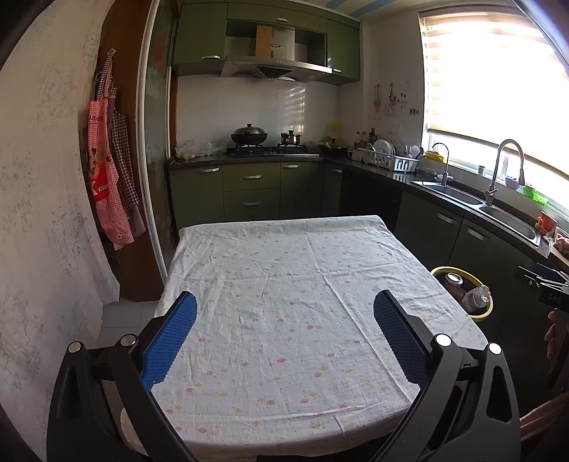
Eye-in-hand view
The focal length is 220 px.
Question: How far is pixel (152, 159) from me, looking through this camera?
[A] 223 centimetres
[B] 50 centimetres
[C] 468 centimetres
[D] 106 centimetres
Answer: D

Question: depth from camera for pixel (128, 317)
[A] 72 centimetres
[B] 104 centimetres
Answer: B

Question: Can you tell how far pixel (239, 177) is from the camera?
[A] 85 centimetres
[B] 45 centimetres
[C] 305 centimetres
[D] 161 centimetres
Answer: D

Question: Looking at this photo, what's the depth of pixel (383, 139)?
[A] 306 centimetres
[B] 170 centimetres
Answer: B

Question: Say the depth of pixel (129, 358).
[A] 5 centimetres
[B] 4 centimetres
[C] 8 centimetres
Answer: A

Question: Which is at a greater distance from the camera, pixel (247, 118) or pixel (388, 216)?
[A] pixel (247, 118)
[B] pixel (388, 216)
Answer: A

